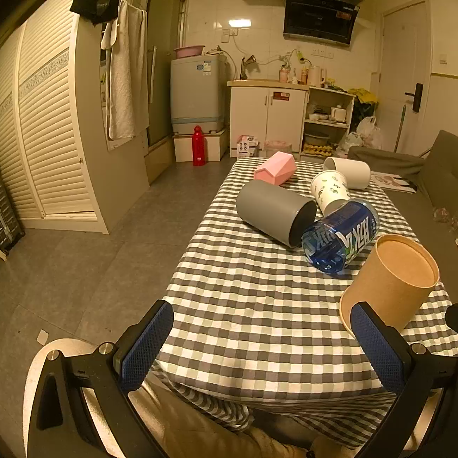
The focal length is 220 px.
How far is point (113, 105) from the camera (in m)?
0.83
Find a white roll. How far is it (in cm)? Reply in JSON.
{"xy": [356, 172], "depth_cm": 43.3}
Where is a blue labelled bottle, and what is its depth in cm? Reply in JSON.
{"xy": [332, 240], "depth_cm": 23.4}
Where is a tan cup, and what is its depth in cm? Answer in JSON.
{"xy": [395, 264], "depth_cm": 16.8}
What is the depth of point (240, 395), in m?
0.15
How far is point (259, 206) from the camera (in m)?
0.28
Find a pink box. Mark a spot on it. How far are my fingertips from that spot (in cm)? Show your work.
Where the fingertips would meet: pixel (260, 297), depth: about 13.1 cm
Pink box: pixel (279, 167), depth: about 41.5 cm
Ahead = object depth - fingertip depth = 41.5 - 13.1 = 28.4 cm
Right of the fingertips: about 3.8 cm
Down from the fingertips: about -18.1 cm
Distance = sqrt(ahead^2 + right^2 + down^2) = sqrt(28.4^2 + 3.8^2 + (-18.1)^2) = 33.9 cm
